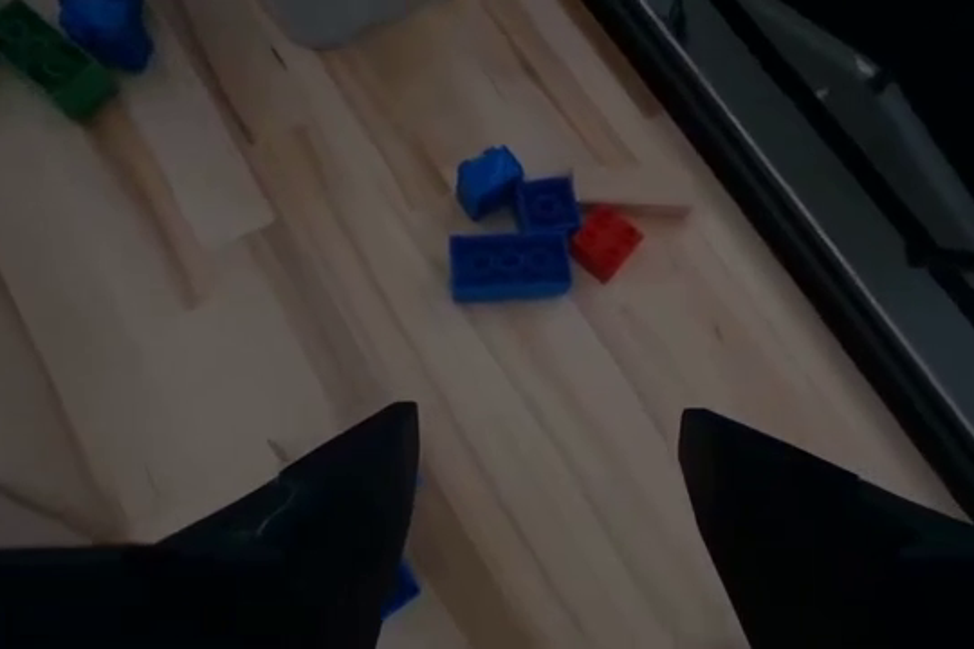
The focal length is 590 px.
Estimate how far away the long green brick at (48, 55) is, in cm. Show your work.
Physical size ~ 2.8 cm
Edges: (29, 78), (64, 38)
Size in the image = sqrt((64 - 29)**2 + (78 - 38)**2) = 53 px
Distance from the camera = focal length * physical size / size in the image = 590 * 2.8 / 53 = 31.2 cm
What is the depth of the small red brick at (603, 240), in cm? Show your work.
Physical size ~ 3.6 cm
Edges: (582, 266), (623, 218)
Size in the image = sqrt((623 - 582)**2 + (266 - 218)**2) = 63 px
Distance from the camera = focal length * physical size / size in the image = 590 * 3.6 / 63 = 33.7 cm
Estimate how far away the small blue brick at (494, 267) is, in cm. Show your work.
Physical size ~ 6.4 cm
Edges: (452, 270), (569, 263)
Size in the image = sqrt((569 - 452)**2 + (270 - 263)**2) = 117 px
Distance from the camera = focal length * physical size / size in the image = 590 * 6.4 / 117 = 32.3 cm
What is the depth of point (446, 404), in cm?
31.3
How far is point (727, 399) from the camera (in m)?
0.335
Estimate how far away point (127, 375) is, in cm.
29.5
